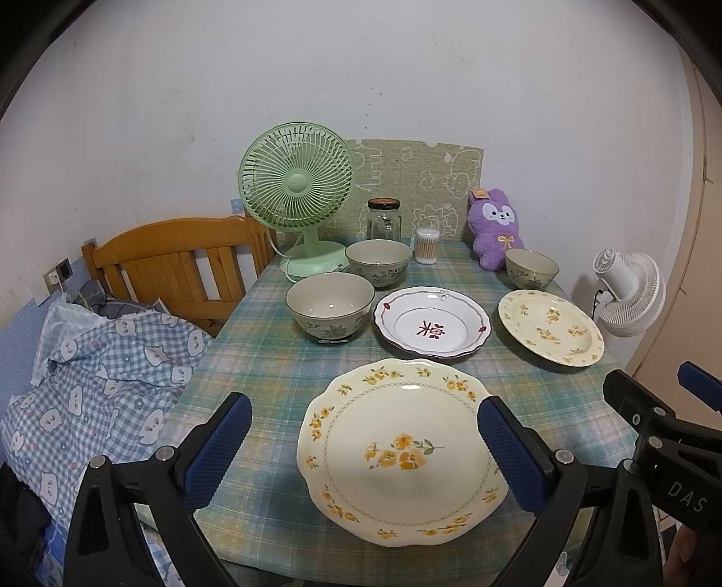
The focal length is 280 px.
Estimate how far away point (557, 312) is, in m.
0.432
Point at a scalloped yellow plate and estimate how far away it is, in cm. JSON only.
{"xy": [395, 459], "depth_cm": 25.1}
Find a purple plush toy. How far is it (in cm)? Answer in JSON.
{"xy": [492, 221], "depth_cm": 58.2}
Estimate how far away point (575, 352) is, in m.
0.348
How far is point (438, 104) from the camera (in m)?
0.519
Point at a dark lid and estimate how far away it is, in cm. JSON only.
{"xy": [377, 202], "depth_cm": 56.5}
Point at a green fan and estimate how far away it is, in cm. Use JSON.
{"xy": [297, 172], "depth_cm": 41.9}
